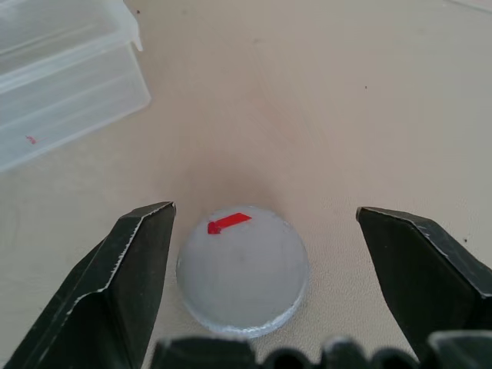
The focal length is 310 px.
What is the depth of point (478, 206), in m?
0.139
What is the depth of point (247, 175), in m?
0.147
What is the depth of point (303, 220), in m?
0.132
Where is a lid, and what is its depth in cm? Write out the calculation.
Location: (242, 270)
Endpoints: (195, 319), (289, 225)
Size in pixels = sqrt((289 - 195)^2 + (319 - 225)^2) = 133 px
True size ≈ 4.5 cm
Distance from the camera = focal length * true size / size in pixels = 310 * 4.5 / 133 = 10.5 cm
